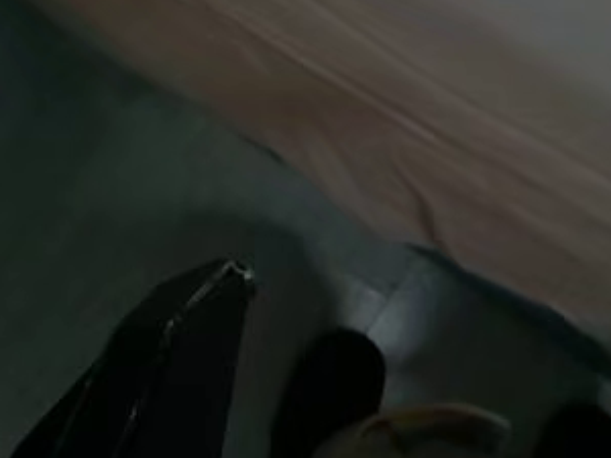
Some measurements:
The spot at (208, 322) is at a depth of 9.8 cm.
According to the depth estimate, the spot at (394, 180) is 25.8 cm from the camera.
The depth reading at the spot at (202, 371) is 9.6 cm.
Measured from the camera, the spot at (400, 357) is 60.9 cm away.
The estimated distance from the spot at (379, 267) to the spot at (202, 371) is 51.8 cm.
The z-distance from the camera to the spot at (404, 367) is 60.9 cm.
